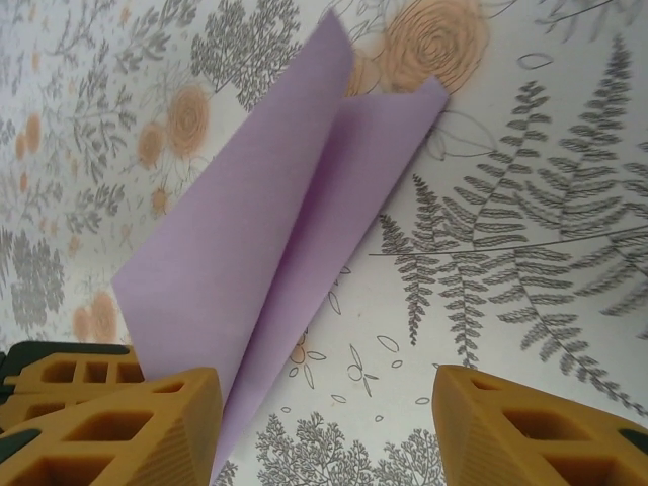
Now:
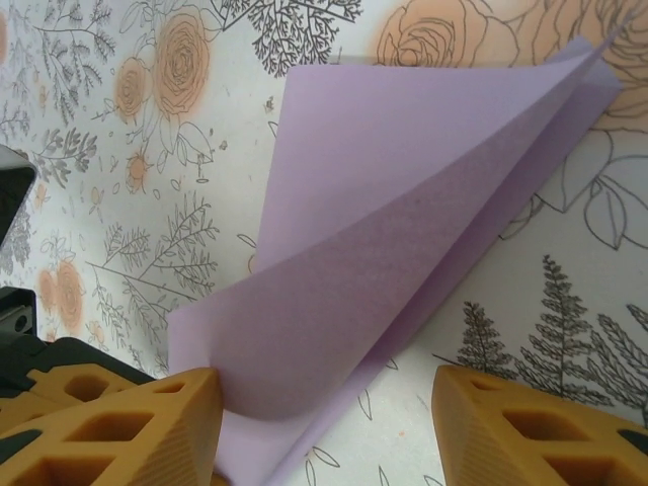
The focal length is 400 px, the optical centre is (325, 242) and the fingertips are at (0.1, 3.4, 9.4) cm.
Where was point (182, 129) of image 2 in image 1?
[192, 162]
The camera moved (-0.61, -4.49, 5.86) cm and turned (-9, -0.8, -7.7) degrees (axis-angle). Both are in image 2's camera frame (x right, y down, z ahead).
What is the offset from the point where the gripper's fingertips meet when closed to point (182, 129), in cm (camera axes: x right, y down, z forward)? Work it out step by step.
Match in image 1: (192, 162)
Lens distortion: small
With the camera's turn undone = (192, 162) rotated by (9, 0.8, 7.7) degrees = (209, 77)
Parallax in y = 77 − 129 = -52 px
Pixels from centre = 77 − 242 = -165 px
Depth = (focal length × move down − pixels from centre × move ahead) / parallax = (400 × (-4.49) − (-165) × 5.86) / (-52) = (-1796 − (-966.9)) / (-52) = -829.1 / (-52) = 15.9 cm
Right of the camera = (x − centre x) × depth / focal length = (182 − 325) × 15.9 / 400 = -5.7 cm
Down from the camera = (y − centre y) × depth / focal length = (129 − 242) × 15.9 / 400 = -4.5 cm
Offset = (right, down, depth) − fingertips = (-5.7, -4.5, 15.9) − (0.1, 3.4, 9.4) = (-5.8, -7.9, 6.5) cm
Between the fingers? no
